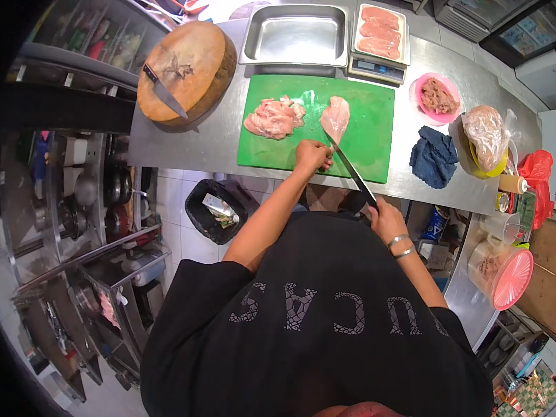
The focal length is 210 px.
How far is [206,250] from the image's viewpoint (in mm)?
1673

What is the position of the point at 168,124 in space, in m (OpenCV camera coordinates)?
(-0.376, -0.277, 0.613)

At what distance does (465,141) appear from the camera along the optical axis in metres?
0.465

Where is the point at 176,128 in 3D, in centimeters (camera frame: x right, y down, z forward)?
(-35.1, -26.7, 63.3)

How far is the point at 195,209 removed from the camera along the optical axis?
1.194m

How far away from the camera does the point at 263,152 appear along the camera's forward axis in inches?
23.80

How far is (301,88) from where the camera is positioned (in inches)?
21.78

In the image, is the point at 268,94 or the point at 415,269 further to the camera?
the point at 268,94

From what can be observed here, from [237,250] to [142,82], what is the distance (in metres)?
0.688

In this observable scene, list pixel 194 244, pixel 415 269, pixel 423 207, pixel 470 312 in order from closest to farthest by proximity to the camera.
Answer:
1. pixel 415 269
2. pixel 470 312
3. pixel 423 207
4. pixel 194 244

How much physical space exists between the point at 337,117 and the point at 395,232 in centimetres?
34.0

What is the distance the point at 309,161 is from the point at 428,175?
0.376m

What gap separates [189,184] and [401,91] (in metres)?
1.546

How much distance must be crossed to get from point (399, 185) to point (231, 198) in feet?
2.702

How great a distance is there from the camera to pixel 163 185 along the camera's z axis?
1618mm

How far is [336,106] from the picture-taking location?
52.3 centimetres

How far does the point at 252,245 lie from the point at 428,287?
0.400 m

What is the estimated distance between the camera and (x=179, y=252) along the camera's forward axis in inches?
65.90

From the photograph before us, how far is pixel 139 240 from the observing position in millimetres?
1442

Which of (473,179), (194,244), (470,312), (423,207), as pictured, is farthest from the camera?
(194,244)

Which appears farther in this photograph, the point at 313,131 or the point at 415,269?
the point at 313,131

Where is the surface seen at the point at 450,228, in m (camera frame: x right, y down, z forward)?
(1.123, 0.135, 1.065)

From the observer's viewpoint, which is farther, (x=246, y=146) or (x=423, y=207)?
(x=423, y=207)
